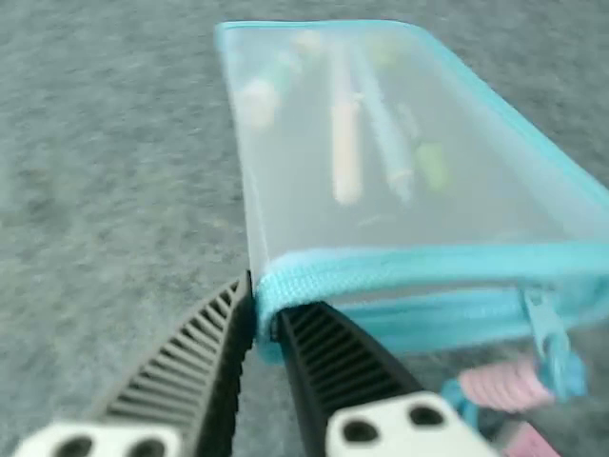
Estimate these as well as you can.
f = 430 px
Query: What's the depth to the pouch seen at <381, 162>? [centimetres]
Result: It's 20.3 cm away.
Query: quick q: the spot at <140, 343> under 11 cm from the cam? Write 1 for yes and 0 for no.
Result: 0
Query: how much further is the spot at <343, 230> than the spot at <220, 325> from the cam
[centimetres]
Result: Close to 8.1 cm.
Query: For the log: distance between the spot at <343, 230> and the pouch seen at <381, 162>? [centimetres]
Result: Around 4.3 cm.
